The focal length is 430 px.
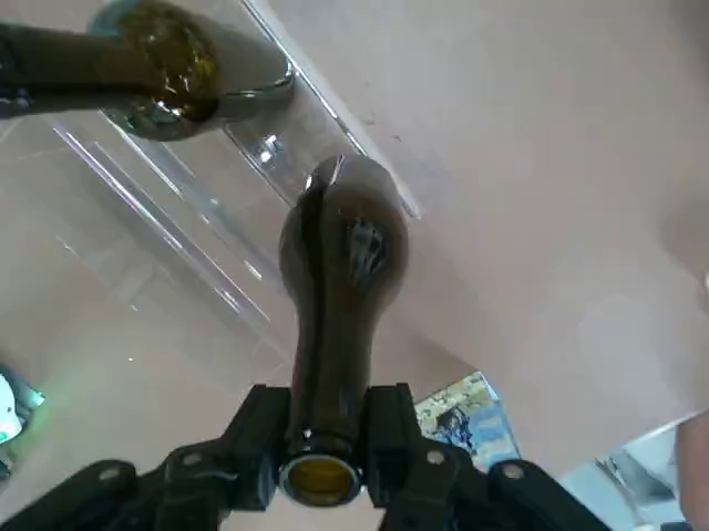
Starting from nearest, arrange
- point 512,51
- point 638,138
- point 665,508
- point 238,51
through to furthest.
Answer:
1. point 238,51
2. point 512,51
3. point 638,138
4. point 665,508

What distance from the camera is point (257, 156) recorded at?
472 millimetres

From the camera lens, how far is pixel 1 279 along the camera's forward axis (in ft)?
1.76

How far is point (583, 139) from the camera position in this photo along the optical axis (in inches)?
18.04

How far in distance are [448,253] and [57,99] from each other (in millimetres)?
422

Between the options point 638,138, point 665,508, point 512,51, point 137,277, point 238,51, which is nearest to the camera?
point 238,51

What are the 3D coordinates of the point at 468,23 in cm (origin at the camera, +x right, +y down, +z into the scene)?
(10.9, -24.3, 41.9)

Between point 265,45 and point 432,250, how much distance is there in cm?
27.9

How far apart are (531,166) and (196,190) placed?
0.38 metres

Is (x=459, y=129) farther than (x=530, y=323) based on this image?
No

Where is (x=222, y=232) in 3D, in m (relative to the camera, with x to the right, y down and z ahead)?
(-0.161, -0.044, 0.506)

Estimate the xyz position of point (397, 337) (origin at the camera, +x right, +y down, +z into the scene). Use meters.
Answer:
(0.051, 0.088, 0.556)

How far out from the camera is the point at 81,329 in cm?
56.2

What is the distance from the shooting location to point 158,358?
57.7 centimetres

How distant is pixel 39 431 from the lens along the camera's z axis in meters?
0.63

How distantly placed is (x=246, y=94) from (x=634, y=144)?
0.41 metres

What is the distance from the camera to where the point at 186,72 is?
0.702ft

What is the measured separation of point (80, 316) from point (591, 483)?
123.3 centimetres

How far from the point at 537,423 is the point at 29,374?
28.20 inches

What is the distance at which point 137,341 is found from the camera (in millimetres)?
567

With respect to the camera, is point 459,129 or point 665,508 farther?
point 665,508

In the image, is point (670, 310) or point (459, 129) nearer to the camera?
point (459, 129)

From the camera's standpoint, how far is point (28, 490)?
67.4 cm
